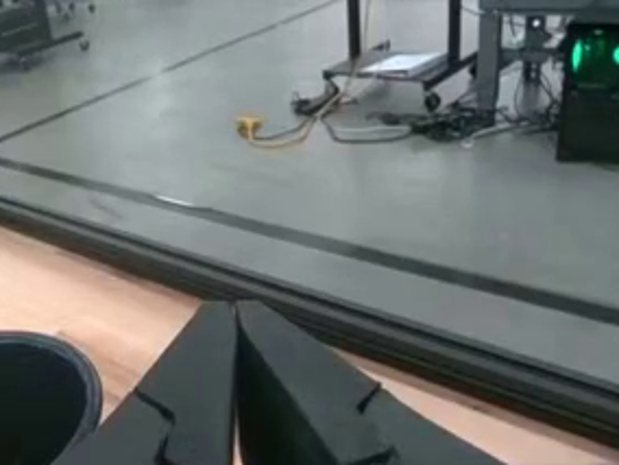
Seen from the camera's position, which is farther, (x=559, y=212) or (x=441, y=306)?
(x=559, y=212)

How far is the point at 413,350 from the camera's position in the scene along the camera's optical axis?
0.388 meters

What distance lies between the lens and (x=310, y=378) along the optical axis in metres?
0.078

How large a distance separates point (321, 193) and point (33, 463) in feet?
7.949

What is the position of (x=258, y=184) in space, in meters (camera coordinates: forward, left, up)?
(2.776, 0.210, 0.188)

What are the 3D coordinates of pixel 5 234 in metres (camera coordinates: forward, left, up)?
(0.544, 0.249, -0.002)

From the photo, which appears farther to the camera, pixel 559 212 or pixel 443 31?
pixel 443 31

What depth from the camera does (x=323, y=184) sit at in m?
2.741

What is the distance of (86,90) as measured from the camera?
4.059m

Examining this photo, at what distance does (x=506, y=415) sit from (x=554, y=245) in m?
1.985

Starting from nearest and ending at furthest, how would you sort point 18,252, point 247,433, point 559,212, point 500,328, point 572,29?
point 247,433, point 18,252, point 500,328, point 559,212, point 572,29

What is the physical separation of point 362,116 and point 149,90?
4.464 ft

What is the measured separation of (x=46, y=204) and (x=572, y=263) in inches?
73.87

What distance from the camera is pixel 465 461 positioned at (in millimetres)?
64

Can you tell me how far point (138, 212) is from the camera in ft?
8.605

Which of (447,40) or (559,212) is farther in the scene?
(447,40)

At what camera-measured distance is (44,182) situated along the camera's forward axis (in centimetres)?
291.7

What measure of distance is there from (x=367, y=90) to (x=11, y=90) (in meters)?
2.232

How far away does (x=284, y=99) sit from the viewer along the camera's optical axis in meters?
3.642

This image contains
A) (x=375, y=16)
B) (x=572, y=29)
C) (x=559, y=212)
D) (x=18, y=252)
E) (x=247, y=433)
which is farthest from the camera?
(x=375, y=16)

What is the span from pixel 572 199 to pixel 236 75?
218.4cm

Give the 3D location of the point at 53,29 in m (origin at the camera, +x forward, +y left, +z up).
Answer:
(4.914, 1.885, 1.505)

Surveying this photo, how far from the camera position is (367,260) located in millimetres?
2226
